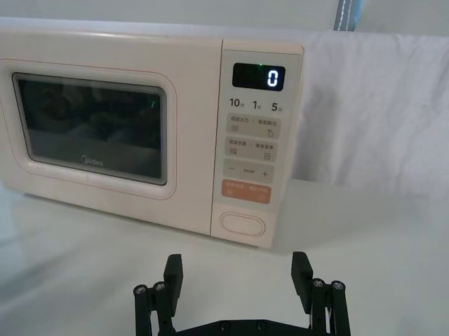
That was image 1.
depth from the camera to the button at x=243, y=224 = 34 centimetres
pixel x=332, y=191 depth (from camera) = 55 centimetres
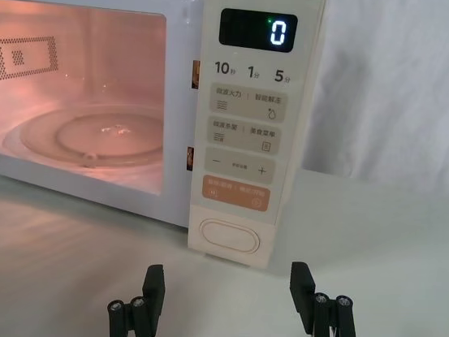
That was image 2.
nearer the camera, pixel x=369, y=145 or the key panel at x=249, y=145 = The key panel at x=249, y=145
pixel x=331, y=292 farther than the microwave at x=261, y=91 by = 7 centimetres
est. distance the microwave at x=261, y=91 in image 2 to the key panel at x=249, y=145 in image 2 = 4 centimetres
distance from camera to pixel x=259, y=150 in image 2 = 25 centimetres
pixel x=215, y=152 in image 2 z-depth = 26 centimetres
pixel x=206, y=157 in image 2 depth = 27 centimetres
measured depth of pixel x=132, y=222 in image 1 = 40 centimetres
